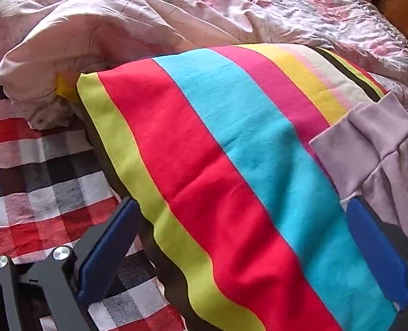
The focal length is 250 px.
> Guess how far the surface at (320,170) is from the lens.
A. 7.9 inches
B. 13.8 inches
A. 7.9 inches
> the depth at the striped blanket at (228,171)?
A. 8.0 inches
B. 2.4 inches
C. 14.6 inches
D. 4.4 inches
A. 8.0 inches
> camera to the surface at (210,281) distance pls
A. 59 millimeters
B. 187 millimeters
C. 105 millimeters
B. 187 millimeters
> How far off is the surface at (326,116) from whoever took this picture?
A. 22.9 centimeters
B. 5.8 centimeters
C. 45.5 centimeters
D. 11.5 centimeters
A. 22.9 centimeters
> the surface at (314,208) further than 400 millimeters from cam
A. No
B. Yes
A. No
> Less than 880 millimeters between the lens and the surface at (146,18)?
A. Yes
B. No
A. Yes
